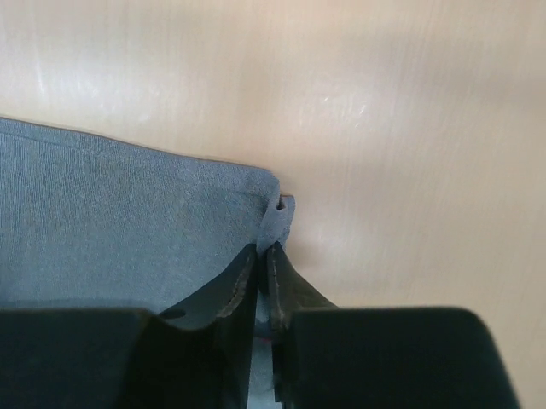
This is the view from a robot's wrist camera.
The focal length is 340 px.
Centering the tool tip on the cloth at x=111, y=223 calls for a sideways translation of 2.6 inches left.
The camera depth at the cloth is 5.7 inches.
